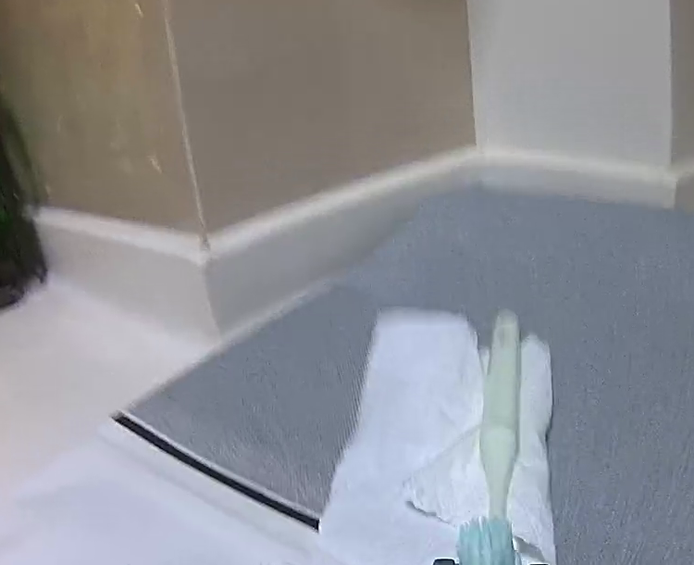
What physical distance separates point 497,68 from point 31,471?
0.373m

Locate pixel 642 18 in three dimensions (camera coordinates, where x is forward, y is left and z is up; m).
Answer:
(0.368, -0.165, 0.165)

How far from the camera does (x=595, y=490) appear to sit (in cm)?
20.7

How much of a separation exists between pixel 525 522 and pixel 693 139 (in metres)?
0.317

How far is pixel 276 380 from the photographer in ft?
0.990

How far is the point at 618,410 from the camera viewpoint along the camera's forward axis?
0.247 meters

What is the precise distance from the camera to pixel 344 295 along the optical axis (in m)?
0.370

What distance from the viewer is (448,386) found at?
25.7 centimetres

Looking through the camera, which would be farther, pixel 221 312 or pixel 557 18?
pixel 557 18

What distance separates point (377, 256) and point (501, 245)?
0.233ft

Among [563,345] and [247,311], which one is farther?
[247,311]

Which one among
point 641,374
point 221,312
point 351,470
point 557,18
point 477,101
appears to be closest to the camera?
point 351,470

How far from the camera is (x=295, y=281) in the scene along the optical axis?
388 mm

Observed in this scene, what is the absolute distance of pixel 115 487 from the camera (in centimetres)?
24.8

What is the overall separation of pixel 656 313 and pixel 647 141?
13.9 centimetres

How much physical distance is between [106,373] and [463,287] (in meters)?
0.201

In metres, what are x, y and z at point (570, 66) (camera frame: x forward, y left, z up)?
(0.415, -0.135, 0.143)

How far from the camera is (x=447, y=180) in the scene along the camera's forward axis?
1.502 ft

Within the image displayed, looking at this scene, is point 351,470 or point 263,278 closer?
point 351,470

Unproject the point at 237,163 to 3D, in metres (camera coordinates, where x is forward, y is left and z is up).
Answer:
(0.367, 0.060, 0.064)

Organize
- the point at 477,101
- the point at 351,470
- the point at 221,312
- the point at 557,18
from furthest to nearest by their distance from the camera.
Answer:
1. the point at 477,101
2. the point at 557,18
3. the point at 221,312
4. the point at 351,470

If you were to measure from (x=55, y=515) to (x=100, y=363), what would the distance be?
0.526 ft

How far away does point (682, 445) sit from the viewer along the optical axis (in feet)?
0.725
